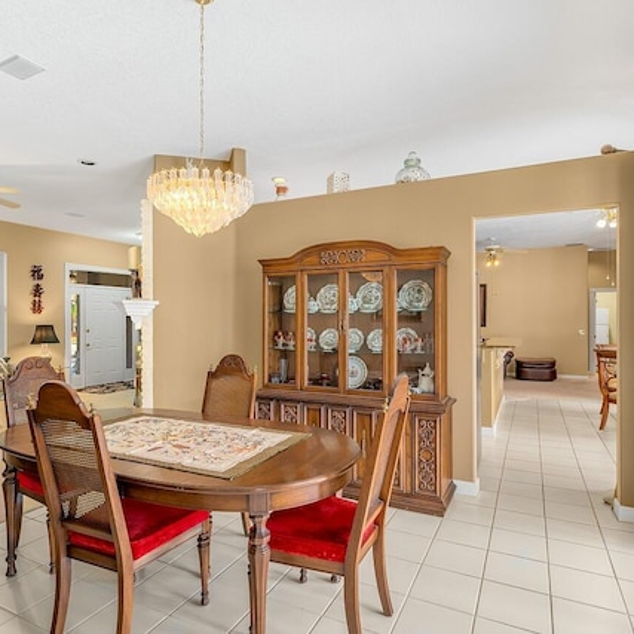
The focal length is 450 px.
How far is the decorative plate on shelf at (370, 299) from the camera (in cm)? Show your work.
Opposite edges: (369, 281), (369, 313)
Physical size ≈ 24.5 cm
Size in the image = 313 − 281 = 32 px
Distance from the camera = focal length × physical size / size in the image = 450 × 24.5 / 32 = 344.5 cm
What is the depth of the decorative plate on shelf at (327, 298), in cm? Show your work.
Opposite edges: (327, 284), (327, 313)
Physical size ≈ 23.9 cm
Size in the image = 313 − 284 = 29 px
Distance from the camera = focal length × physical size / size in the image = 450 × 23.9 / 29 = 370.9 cm
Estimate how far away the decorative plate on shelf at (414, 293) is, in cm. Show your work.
Opposite edges: (397, 297), (432, 297)
Physical size ≈ 26.9 cm
Size in the image = 432 − 397 = 35 px
Distance from the camera = focal length × physical size / size in the image = 450 × 26.9 / 35 = 345.9 cm
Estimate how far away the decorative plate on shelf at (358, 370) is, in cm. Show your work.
Opposite edges: (356, 355), (356, 389)
Physical size ≈ 26.2 cm
Size in the image = 389 − 355 = 34 px
Distance from the camera = focal length × physical size / size in the image = 450 × 26.2 / 34 = 346.8 cm
